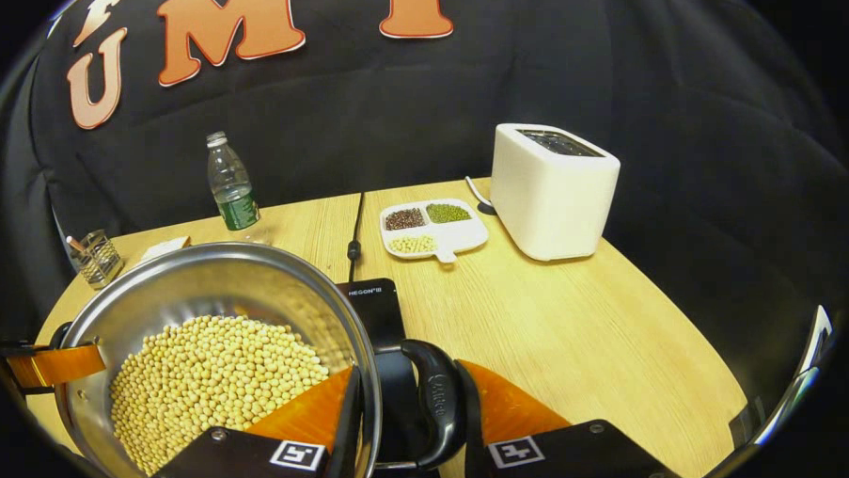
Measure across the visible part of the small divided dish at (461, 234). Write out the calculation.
True size ≈ 16.2 cm
Opposite edges: (381, 231), (487, 231)
Apparent size = 487 - 381 = 106 px
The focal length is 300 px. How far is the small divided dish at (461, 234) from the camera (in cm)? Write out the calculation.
Distance = focal length * true size / apparent size = 300 * 16.2 / 106 = 45.8 cm
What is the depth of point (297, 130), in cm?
59.1
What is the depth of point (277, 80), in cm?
51.6
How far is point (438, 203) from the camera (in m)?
0.52
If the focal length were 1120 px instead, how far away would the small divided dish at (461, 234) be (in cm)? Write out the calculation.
Distance = focal length * true size / apparent size = 1120 * 16.2 / 106 = 171.2 cm
